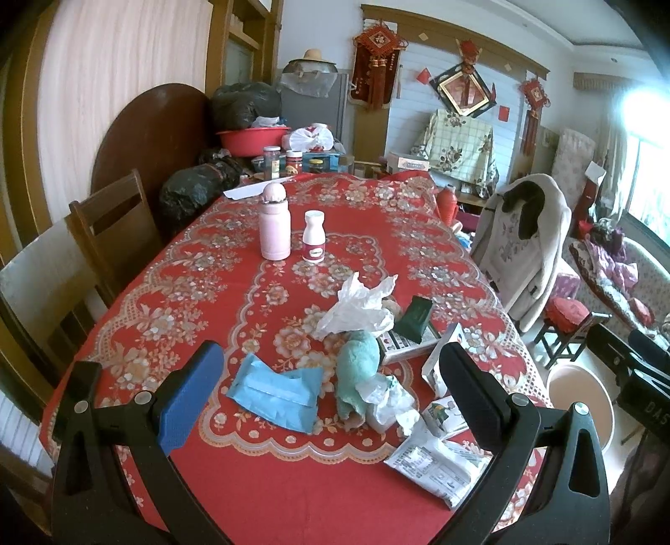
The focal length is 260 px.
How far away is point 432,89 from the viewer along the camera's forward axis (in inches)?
86.12

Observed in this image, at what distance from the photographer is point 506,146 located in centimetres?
243.5

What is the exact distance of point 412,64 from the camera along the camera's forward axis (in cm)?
204.1

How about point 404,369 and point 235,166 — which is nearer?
point 404,369

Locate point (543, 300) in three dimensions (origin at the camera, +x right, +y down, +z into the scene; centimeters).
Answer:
(82.3, 10.3, 74.8)

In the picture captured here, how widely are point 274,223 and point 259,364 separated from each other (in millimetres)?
300

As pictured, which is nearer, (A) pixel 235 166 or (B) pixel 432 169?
(A) pixel 235 166

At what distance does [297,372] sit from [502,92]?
363.3 cm

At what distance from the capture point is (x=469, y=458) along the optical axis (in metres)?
0.209

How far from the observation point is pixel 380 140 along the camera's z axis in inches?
101.77

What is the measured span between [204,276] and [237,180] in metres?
0.878

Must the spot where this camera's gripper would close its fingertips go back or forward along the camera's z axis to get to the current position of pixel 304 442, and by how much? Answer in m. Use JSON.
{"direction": "forward", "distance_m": 0.122}

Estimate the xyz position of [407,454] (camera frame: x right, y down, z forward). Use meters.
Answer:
(0.079, 0.187, 0.212)

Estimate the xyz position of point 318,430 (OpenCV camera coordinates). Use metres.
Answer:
(-0.016, 0.187, 0.268)

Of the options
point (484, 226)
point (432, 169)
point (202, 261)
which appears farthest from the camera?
point (432, 169)

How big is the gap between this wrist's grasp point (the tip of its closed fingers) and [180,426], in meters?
0.084

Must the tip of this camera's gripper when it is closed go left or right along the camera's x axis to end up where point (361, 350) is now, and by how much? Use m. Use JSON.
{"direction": "right", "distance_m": 0.037}

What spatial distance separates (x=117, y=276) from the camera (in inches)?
27.53

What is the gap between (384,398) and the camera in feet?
0.808

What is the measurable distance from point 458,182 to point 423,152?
66.5cm

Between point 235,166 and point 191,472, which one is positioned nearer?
point 191,472

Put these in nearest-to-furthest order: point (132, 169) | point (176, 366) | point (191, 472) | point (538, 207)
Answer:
point (191, 472) → point (176, 366) → point (538, 207) → point (132, 169)

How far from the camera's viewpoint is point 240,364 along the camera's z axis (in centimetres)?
33.8

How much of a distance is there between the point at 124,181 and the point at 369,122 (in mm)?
2510

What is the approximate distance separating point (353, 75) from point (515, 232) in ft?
7.848

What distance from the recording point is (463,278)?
56.7cm

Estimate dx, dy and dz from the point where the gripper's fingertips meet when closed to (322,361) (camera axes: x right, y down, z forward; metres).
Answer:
(-0.012, 0.090, 0.226)
